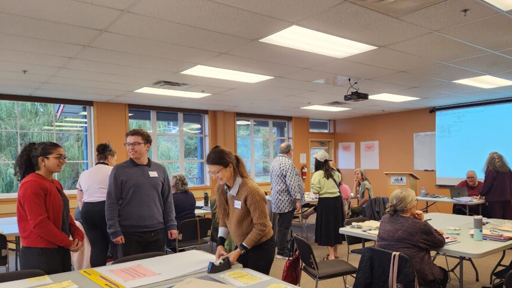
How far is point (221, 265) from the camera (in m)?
2.73
